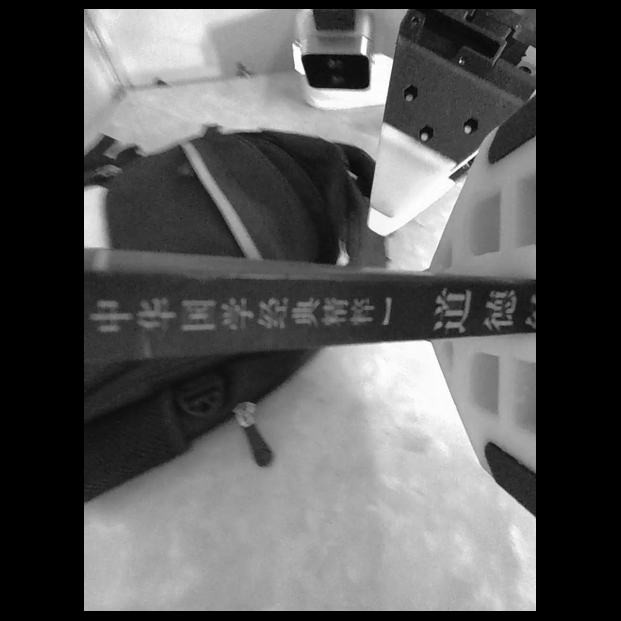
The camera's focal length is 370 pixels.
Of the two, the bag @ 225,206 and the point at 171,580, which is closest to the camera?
the point at 171,580
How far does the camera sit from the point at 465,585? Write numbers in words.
twenty centimetres
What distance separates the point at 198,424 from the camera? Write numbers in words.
twenty-five centimetres
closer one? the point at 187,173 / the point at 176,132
the point at 187,173
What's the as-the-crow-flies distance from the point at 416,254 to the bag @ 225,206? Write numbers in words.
eighteen centimetres
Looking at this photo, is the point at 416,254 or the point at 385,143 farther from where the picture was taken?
the point at 416,254
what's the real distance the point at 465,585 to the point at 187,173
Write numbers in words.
thirty-nine centimetres
